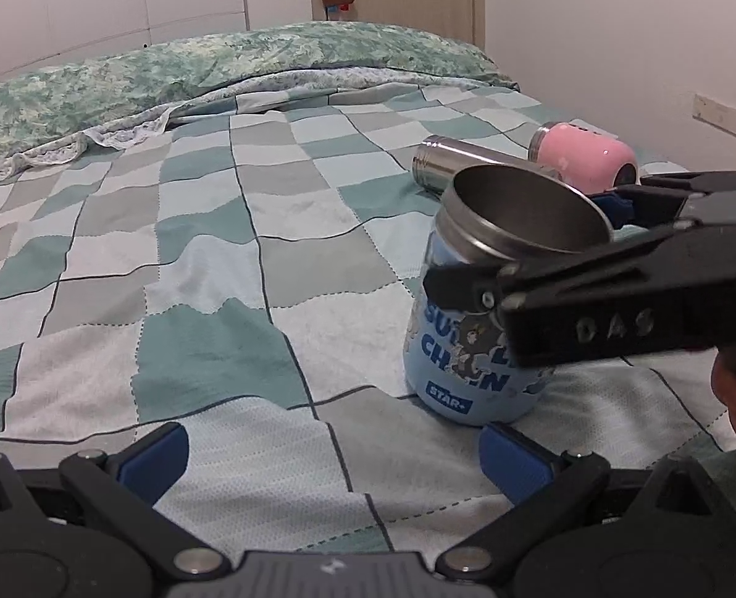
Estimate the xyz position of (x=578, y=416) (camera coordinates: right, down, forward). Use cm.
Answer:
(10.9, 5.9, 21.5)

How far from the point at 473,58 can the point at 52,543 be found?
3.769ft

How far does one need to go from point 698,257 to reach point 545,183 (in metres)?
0.103

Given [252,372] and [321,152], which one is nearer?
[252,372]

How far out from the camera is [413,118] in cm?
70.3

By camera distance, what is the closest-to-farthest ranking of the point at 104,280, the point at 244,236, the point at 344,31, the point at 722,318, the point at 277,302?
the point at 722,318
the point at 277,302
the point at 104,280
the point at 244,236
the point at 344,31

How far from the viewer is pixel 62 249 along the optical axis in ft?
1.247

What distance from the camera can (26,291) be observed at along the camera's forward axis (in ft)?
1.067

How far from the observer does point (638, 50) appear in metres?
1.305

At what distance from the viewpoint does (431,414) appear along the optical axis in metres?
0.218

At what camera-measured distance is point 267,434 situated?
19.8 cm

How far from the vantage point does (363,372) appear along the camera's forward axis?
0.801 feet

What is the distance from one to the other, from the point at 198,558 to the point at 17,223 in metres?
0.581

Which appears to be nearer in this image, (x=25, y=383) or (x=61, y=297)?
(x=25, y=383)

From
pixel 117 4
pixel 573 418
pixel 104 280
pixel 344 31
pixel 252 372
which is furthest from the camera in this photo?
pixel 117 4

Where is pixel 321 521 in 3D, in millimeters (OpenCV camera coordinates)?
(-17, 86, 165)

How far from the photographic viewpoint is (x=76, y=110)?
73.9cm

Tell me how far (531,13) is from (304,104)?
1.606 m

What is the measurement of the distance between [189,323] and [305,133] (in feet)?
1.520

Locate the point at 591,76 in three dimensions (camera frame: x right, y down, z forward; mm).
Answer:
(928, -909, 1579)

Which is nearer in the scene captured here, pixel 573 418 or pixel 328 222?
pixel 573 418

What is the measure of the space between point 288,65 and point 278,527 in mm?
849

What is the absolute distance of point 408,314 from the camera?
0.951 ft
